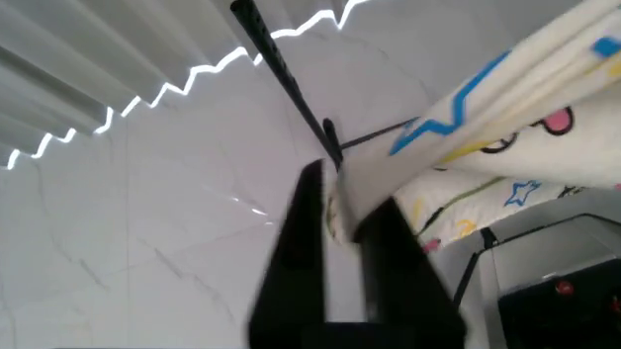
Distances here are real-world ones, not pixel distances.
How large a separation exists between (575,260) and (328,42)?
1090mm

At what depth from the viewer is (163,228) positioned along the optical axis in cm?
129.2

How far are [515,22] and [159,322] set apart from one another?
1.713 meters

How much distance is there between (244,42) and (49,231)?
1201mm

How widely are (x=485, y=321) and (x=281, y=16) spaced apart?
123.9cm

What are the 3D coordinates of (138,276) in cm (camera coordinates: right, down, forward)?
(-67.8, 40.3, 126.2)

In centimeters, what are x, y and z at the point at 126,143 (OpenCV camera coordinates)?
(-82.3, -13.7, 142.9)

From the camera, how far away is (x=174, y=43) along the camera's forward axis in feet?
4.162

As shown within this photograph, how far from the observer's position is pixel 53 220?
142.4 centimetres

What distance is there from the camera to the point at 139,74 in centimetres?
133.3

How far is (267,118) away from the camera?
4.304 ft

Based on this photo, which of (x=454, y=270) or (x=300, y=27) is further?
(x=300, y=27)

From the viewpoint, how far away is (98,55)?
1.197 metres

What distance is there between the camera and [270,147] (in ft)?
4.177

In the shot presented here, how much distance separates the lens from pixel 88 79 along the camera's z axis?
1.281 m

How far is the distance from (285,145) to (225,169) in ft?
0.848

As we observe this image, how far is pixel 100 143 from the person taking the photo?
1460mm

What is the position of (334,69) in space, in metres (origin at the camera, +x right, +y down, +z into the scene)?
(0.096, -0.420, 1.298)

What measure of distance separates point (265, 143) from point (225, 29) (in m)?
0.471

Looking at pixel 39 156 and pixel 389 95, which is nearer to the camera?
pixel 389 95

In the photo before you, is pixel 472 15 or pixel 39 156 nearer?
pixel 472 15

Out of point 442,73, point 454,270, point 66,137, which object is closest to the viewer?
point 454,270

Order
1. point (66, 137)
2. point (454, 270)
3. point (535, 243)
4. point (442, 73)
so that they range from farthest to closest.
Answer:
1. point (66, 137)
2. point (442, 73)
3. point (454, 270)
4. point (535, 243)
